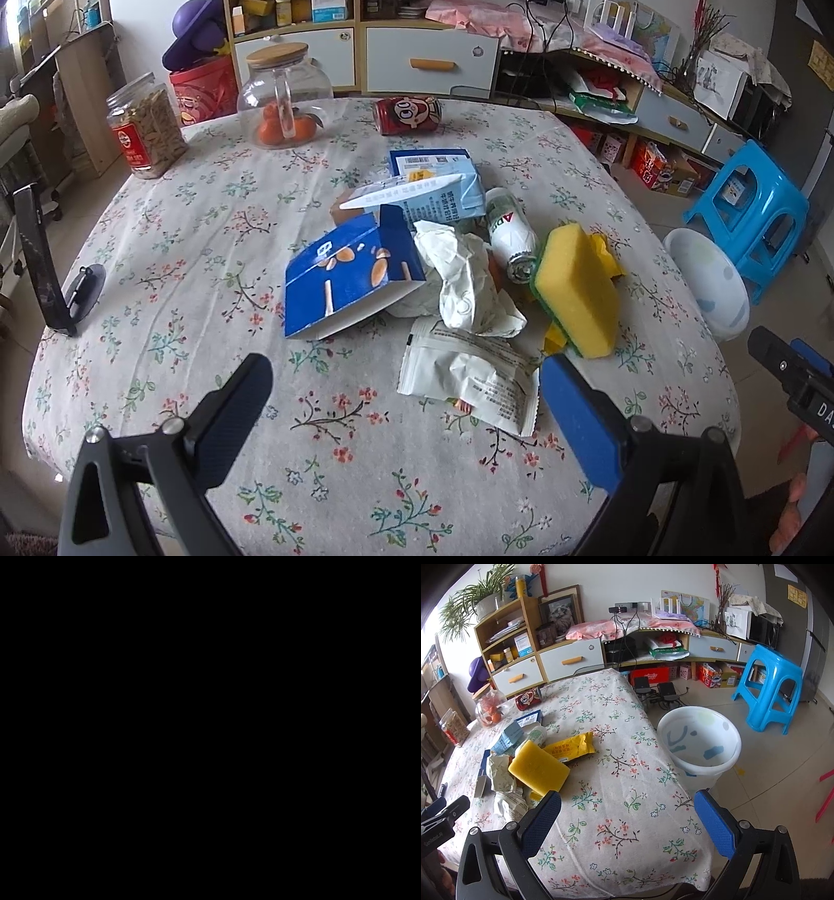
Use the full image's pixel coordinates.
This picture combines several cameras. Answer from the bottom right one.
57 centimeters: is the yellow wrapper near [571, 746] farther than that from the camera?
No.

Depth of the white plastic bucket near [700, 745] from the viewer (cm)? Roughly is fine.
43 centimeters.

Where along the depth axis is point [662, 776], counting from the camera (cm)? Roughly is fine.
23 centimeters.

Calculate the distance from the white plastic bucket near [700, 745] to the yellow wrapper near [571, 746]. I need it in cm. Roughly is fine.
35 centimeters.

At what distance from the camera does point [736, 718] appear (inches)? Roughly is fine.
31 inches.

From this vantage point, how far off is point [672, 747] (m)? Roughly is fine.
0.44 meters.

